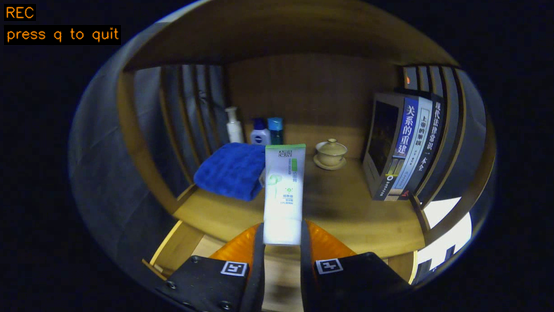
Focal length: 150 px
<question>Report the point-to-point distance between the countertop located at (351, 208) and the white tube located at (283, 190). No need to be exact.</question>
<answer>21 cm.</answer>
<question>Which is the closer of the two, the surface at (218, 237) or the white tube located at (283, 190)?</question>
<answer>The white tube located at (283, 190).</answer>
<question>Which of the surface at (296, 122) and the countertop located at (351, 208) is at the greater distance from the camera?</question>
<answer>The surface at (296, 122).</answer>
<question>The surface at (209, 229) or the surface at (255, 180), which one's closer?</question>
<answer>The surface at (209, 229).</answer>
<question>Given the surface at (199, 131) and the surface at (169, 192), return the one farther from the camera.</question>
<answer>The surface at (199, 131).</answer>
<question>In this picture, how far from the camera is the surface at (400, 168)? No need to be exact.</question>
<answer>20 cm.</answer>
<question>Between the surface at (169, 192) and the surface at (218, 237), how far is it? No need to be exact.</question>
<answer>16 cm.</answer>
